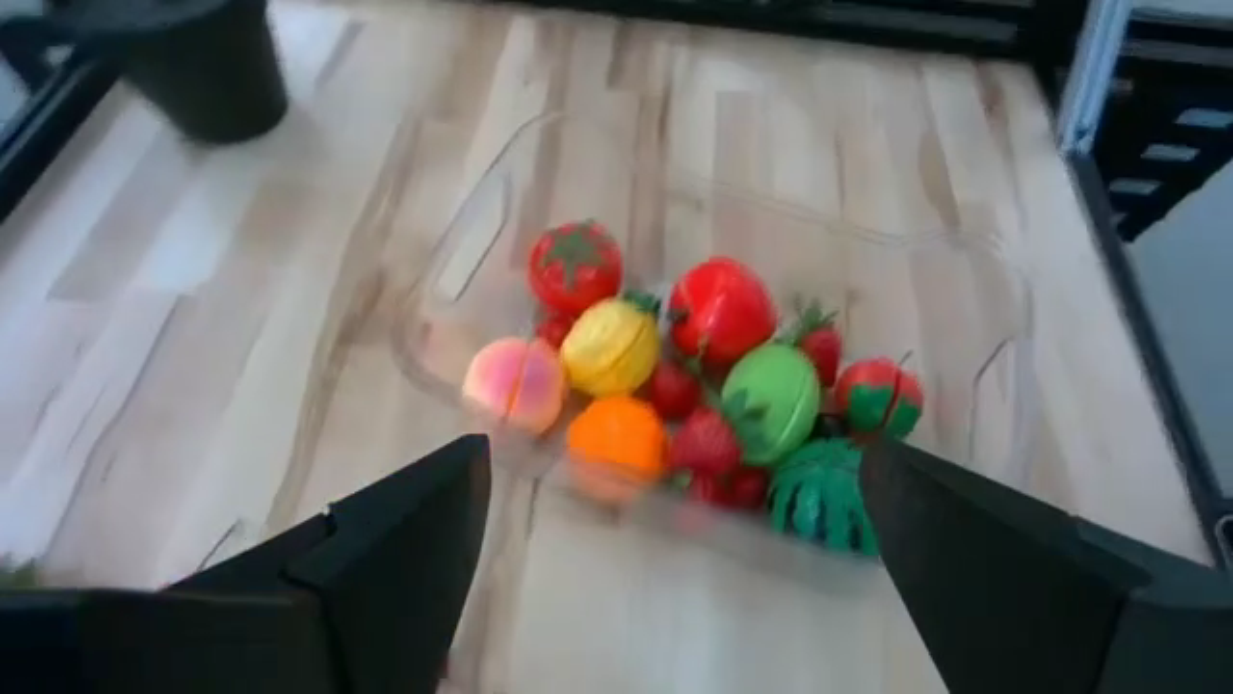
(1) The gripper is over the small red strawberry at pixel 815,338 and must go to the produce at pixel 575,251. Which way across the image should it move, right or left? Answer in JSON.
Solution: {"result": "left"}
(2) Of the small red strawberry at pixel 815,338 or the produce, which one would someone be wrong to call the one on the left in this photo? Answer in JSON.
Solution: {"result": "the small red strawberry"}
